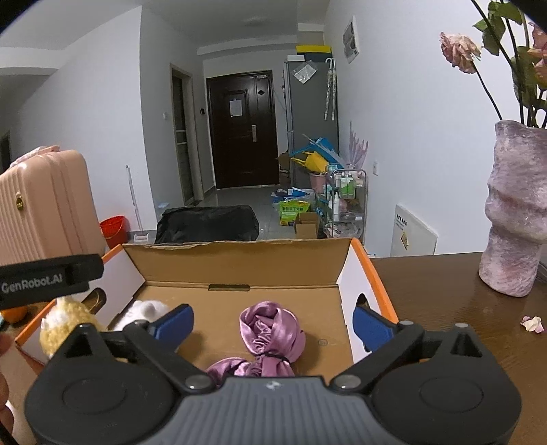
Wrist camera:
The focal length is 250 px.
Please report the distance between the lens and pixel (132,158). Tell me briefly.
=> 2.26 m or so.
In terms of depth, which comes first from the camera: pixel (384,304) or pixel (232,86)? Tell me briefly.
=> Pixel (384,304) is in front.
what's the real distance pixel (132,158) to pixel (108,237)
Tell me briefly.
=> Just about 0.92 m.
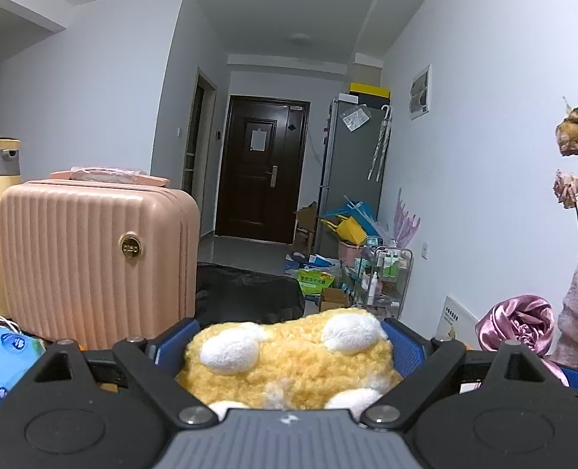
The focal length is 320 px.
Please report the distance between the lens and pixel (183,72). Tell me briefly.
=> 2.68 m or so.
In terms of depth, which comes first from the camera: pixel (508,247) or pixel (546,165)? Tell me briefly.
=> Pixel (546,165) is in front.
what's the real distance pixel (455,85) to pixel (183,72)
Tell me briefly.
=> Just about 2.40 m.
